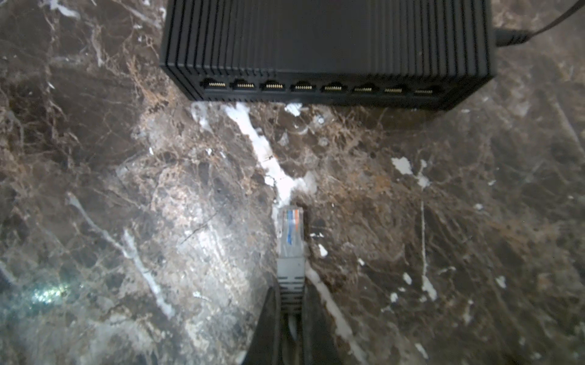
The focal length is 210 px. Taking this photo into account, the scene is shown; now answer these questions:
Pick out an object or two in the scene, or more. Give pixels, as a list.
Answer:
- grey plug (291, 233)

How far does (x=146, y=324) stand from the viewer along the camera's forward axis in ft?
0.33

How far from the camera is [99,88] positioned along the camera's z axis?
0.12 metres

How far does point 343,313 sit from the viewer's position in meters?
0.10

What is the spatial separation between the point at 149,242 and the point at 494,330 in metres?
0.17

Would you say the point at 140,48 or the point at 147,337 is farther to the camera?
the point at 140,48

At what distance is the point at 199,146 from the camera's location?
11.0cm

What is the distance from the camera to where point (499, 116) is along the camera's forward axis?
10.7cm

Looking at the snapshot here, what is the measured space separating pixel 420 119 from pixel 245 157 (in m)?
0.09

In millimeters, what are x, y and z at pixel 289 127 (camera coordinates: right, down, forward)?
(-2, -27, 109)

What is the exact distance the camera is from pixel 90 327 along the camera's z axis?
0.330 ft

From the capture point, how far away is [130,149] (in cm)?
11.2

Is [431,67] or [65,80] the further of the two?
[65,80]

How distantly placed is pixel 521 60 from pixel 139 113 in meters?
0.21

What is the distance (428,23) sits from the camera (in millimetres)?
87

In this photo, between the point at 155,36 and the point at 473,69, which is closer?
the point at 473,69

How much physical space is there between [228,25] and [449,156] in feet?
0.40

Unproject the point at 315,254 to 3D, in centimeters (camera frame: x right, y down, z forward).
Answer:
(1.1, 3.4, 10.1)
